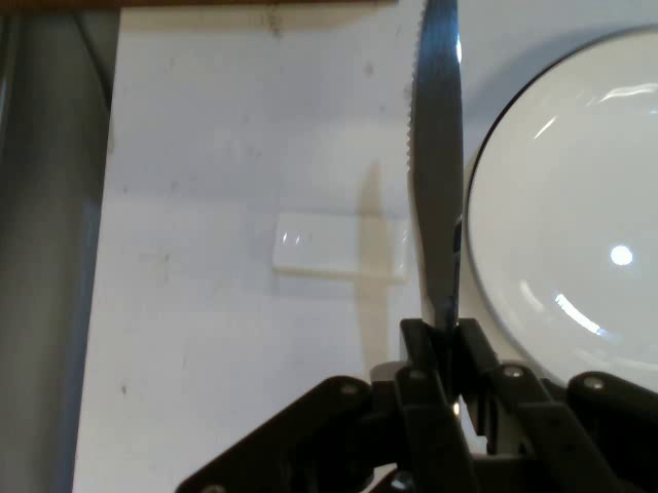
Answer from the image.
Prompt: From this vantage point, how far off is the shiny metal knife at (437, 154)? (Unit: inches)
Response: 6.0 inches

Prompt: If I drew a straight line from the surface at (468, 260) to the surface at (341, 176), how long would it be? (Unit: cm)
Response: 8.3 centimeters

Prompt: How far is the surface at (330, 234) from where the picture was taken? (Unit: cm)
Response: 32.6 centimeters

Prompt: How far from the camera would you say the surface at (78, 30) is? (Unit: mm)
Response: 402 millimeters

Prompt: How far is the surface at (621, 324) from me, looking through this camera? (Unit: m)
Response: 0.301 meters

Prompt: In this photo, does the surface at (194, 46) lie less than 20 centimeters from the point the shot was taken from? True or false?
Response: false

